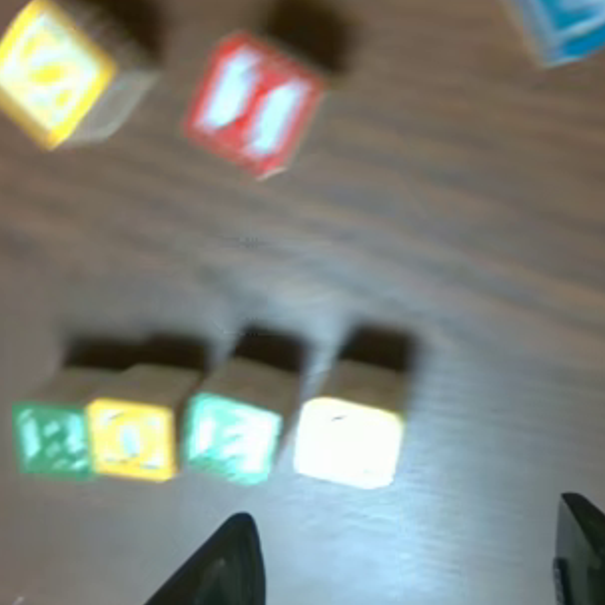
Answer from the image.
1. Would a line sliding down from the top of the photo reach the blue-lettered cube at x=580, y=2 before the green-marked cube at x=232, y=430?
[1] no
[2] yes
[2] yes
2. Putting the blue-lettered cube at x=580, y=2 into the spot the green-marked cube at x=232, y=430 currently occupies means moving it which way in the image, right or left?
[1] right
[2] left
[2] left
3. If a banner gradually covered the image from the bottom up, which of the blue-lettered cube at x=580, y=2 or the green-marked cube at x=232, y=430 would be hidden first?
[1] the blue-lettered cube
[2] the green-marked cube
[2] the green-marked cube
4. Always grabbing the leftmost remaining item in view, which of the blue-lettered cube at x=580, y=2 or the green-marked cube at x=232, y=430 gets picked second?
[1] the blue-lettered cube
[2] the green-marked cube
[1] the blue-lettered cube
